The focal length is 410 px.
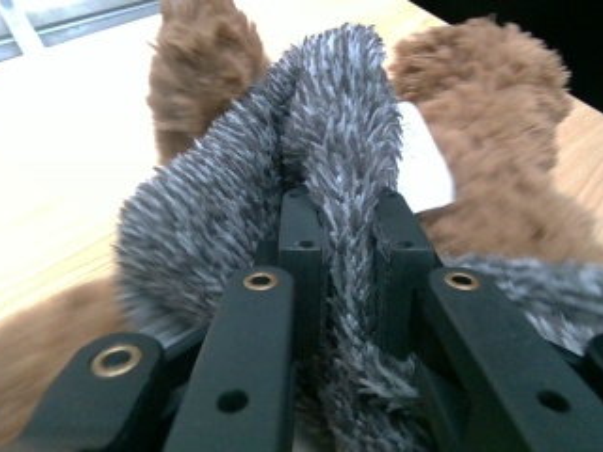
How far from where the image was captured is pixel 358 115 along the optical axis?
0.358ft

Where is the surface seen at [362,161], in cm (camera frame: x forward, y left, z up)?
(10.2, -1.5, 1.6)

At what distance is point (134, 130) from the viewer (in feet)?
0.98

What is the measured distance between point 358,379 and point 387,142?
0.06m

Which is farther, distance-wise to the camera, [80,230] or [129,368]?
[80,230]

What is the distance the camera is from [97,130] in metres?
0.30

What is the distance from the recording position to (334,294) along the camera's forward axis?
8.9 cm

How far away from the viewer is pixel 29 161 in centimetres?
27.7

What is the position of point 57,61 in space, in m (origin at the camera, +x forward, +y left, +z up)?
(0.342, 0.202, 0.137)

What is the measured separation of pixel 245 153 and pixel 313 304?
0.06 m

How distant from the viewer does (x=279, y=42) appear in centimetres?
37.8

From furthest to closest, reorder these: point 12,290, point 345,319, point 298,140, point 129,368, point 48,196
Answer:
point 48,196 > point 12,290 > point 298,140 > point 345,319 > point 129,368

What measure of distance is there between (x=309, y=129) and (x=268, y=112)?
0.072 ft

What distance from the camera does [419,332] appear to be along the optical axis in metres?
0.08

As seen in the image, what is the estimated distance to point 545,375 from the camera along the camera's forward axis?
5.3 cm

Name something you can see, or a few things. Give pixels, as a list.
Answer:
- white tag (423, 174)

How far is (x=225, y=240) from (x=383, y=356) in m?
0.05

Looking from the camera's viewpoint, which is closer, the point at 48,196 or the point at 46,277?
the point at 46,277
